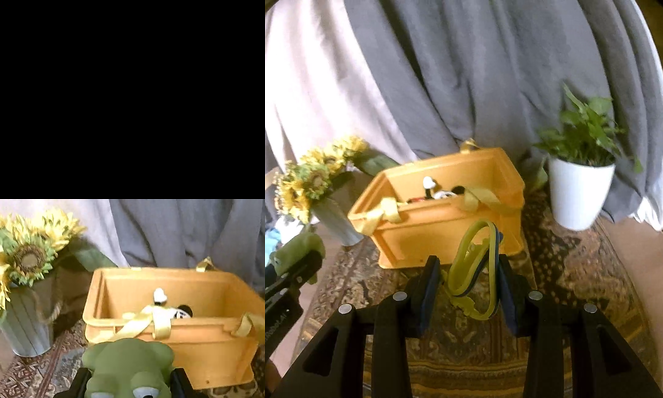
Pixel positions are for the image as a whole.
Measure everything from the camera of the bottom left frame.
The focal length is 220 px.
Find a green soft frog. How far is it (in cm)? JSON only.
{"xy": [130, 389], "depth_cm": 8.8}
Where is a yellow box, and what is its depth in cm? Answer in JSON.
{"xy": [208, 357], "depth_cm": 31.7}
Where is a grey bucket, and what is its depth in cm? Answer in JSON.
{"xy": [26, 321], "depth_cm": 34.8}
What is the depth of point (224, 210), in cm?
37.8
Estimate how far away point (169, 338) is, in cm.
28.0
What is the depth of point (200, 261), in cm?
45.9
